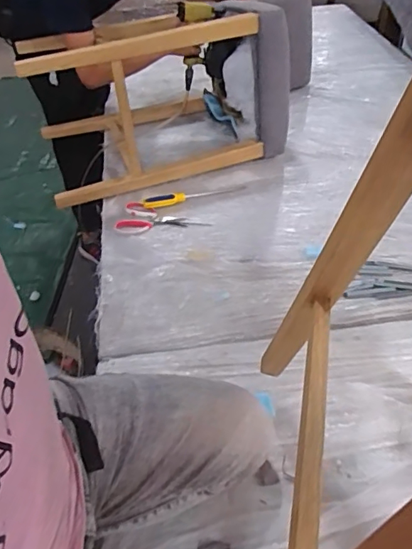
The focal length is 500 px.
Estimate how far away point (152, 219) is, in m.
1.258
